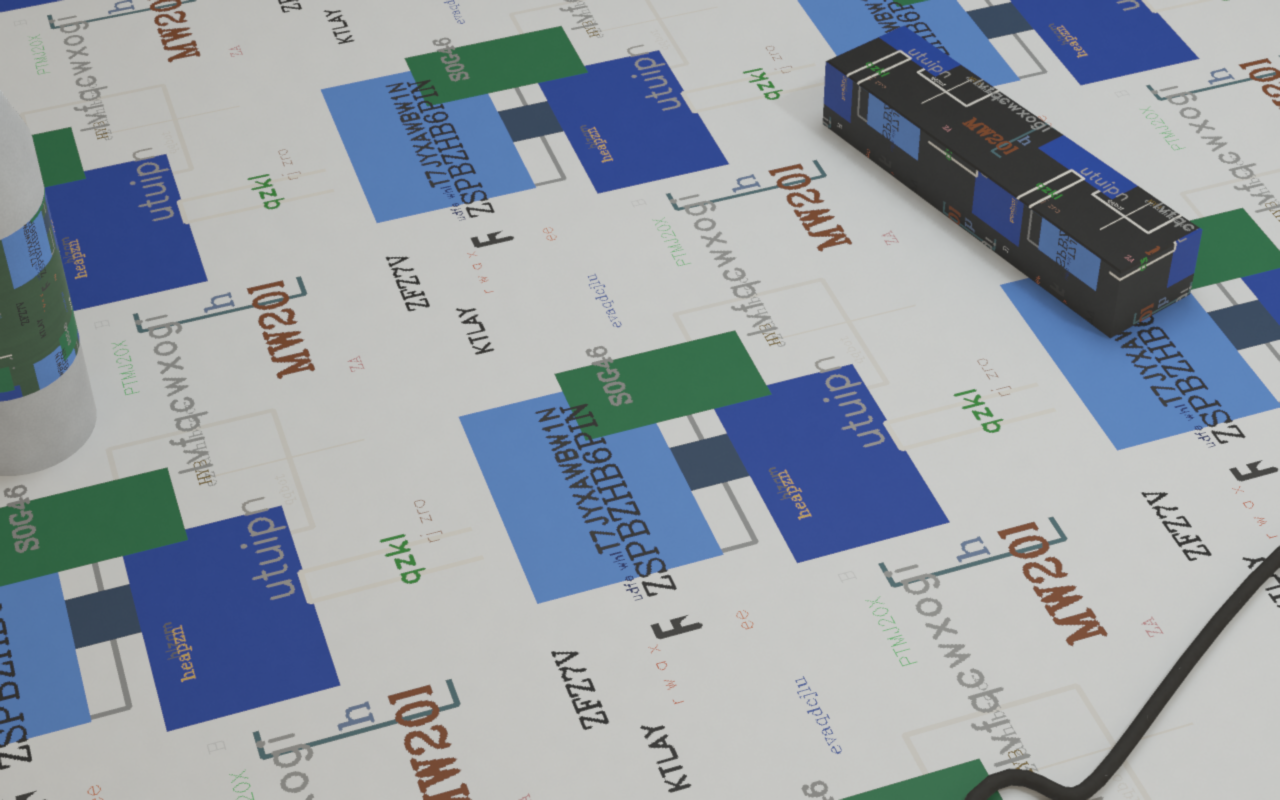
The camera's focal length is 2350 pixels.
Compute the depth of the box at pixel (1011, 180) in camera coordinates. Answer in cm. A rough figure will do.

100

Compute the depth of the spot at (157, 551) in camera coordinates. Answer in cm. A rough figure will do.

90

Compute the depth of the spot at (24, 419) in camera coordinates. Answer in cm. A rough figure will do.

92

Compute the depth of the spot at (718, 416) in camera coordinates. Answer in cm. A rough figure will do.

95

